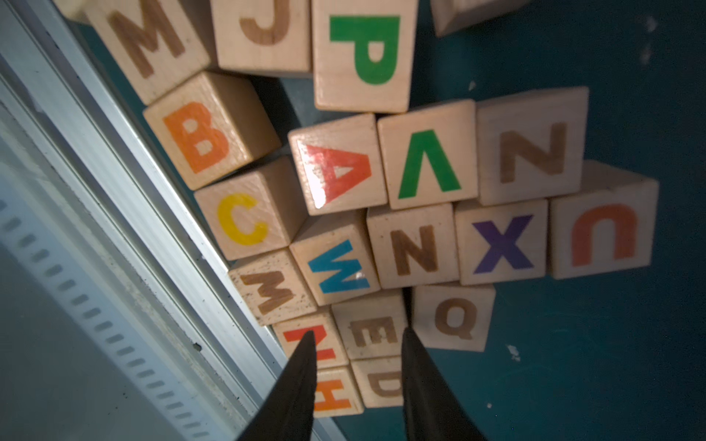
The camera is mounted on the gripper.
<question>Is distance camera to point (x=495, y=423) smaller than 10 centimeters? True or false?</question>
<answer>false</answer>
